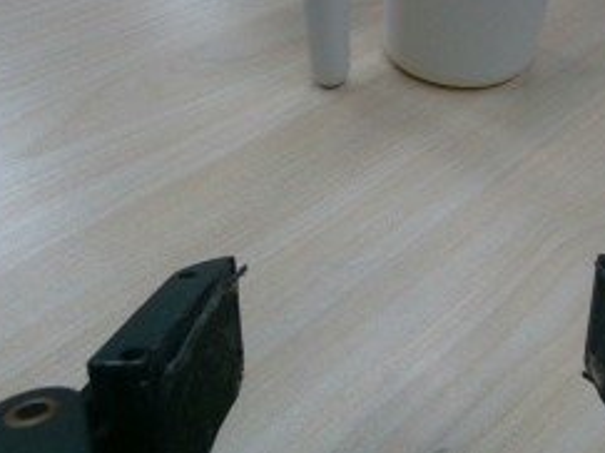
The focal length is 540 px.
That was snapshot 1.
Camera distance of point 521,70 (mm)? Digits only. 248
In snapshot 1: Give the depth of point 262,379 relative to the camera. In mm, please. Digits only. 146
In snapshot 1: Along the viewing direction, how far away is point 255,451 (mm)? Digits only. 132
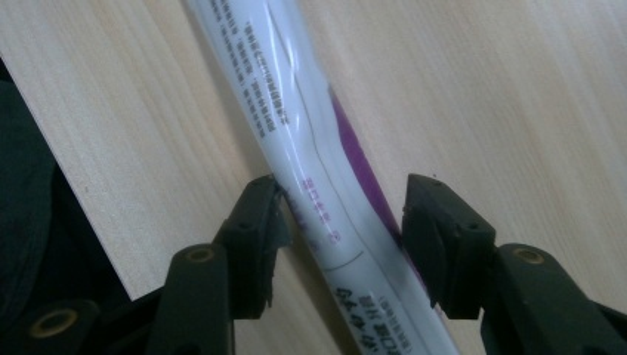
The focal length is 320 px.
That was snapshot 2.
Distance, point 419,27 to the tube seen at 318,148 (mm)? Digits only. 71
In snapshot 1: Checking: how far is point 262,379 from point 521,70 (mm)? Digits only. 191
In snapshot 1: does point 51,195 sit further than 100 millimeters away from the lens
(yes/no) Yes.
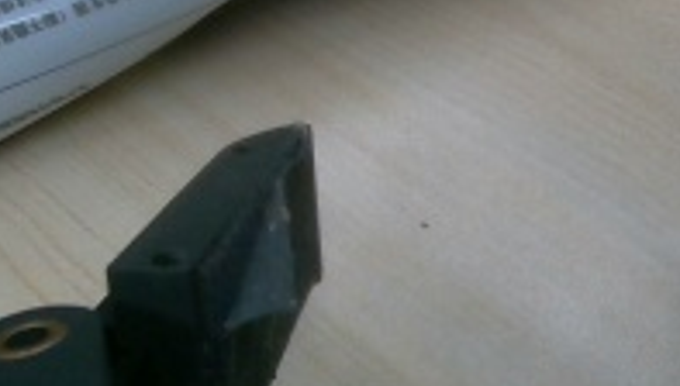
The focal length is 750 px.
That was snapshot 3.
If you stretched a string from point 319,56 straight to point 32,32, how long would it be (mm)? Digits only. 49
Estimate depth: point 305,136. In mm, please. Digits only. 95
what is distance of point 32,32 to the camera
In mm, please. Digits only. 134
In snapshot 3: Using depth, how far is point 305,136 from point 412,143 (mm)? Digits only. 48
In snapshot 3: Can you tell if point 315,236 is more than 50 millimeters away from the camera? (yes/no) Yes.
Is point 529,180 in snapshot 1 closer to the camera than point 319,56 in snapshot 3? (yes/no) No.
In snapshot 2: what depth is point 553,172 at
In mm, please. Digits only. 138
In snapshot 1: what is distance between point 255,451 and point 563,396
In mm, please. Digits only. 82
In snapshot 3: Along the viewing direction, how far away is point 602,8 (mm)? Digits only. 144
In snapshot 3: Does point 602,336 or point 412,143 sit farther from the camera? point 412,143
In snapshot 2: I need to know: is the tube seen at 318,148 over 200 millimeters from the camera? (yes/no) No.
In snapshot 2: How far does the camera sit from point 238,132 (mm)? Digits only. 123
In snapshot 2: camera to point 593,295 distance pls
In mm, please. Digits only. 139
